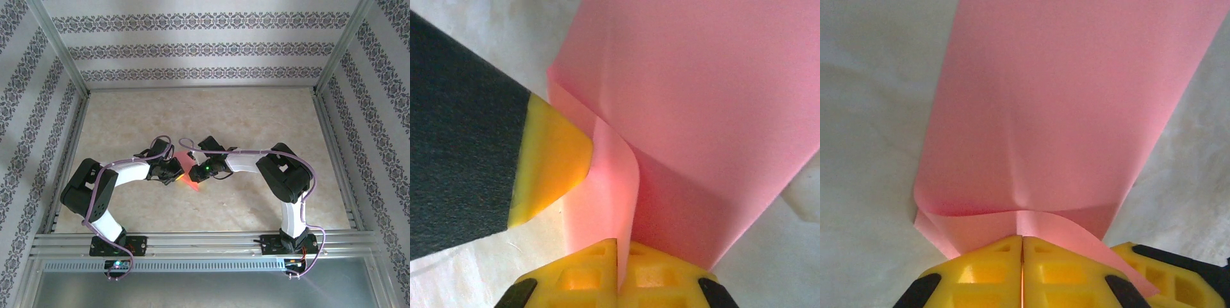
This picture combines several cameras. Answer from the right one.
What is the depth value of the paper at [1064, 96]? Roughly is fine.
8 cm
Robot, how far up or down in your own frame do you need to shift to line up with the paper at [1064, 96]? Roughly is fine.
up: 5 cm
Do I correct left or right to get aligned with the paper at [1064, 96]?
right
